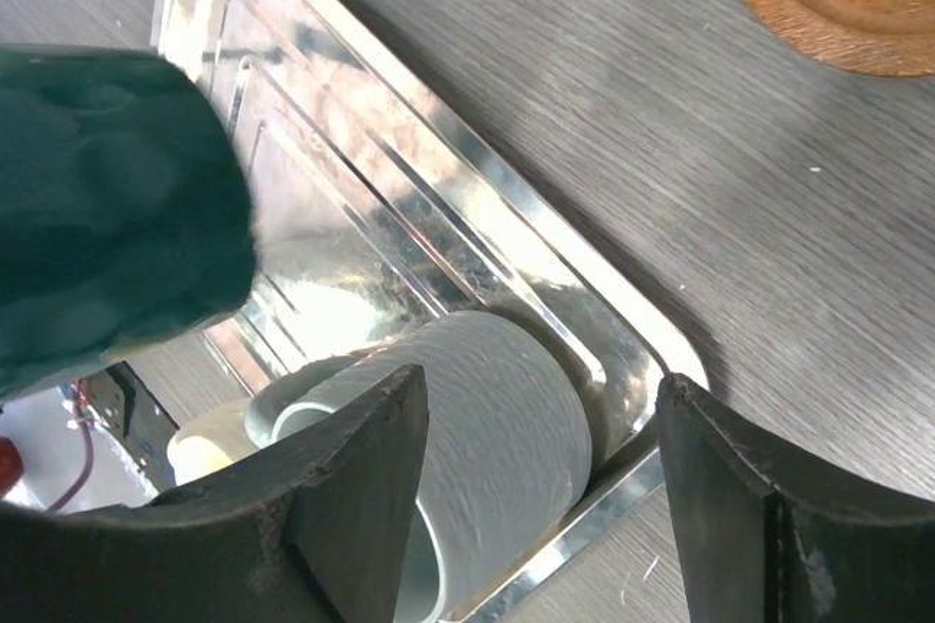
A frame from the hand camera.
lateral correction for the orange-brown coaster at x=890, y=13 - right
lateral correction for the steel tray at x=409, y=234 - left
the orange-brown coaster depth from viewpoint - 15 centimeters
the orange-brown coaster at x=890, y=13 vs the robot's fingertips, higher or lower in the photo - higher
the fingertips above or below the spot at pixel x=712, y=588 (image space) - above
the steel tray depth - 29 centimeters
